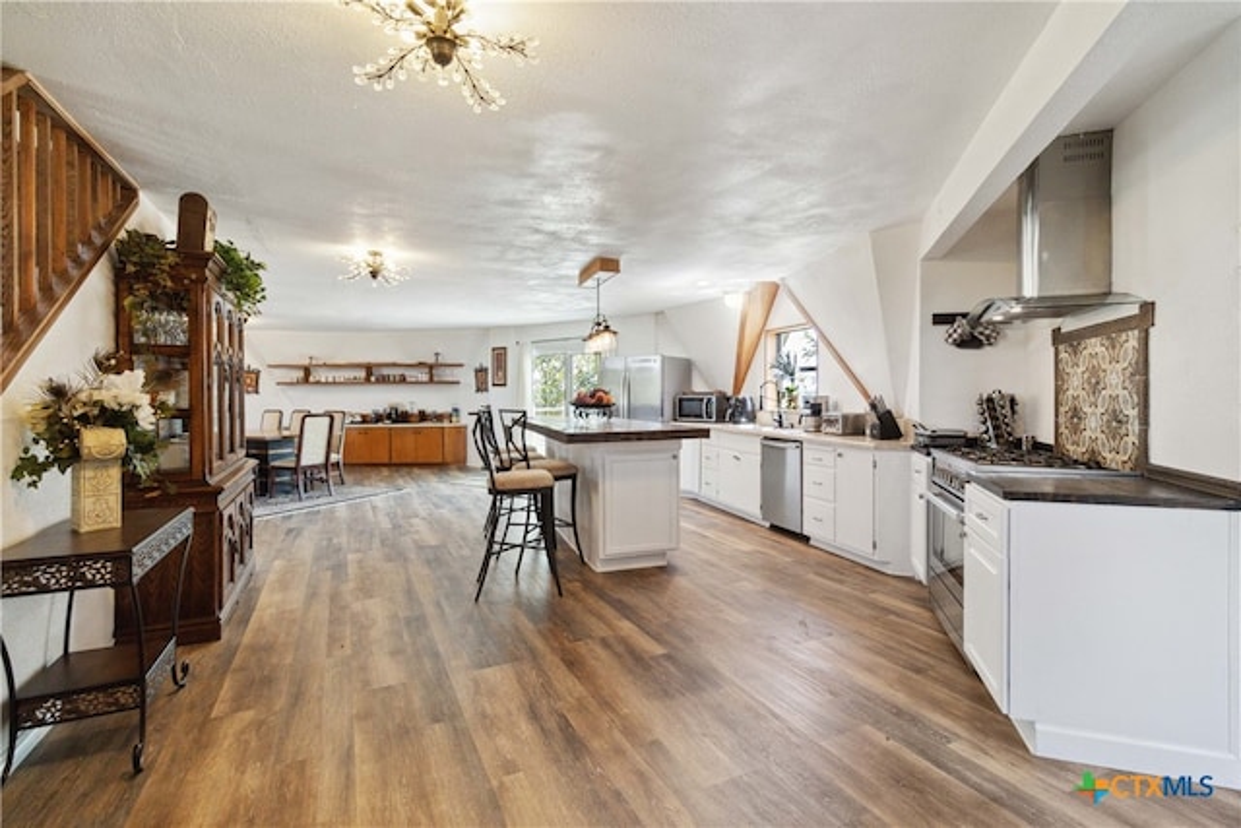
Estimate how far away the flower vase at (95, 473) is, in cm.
199.1
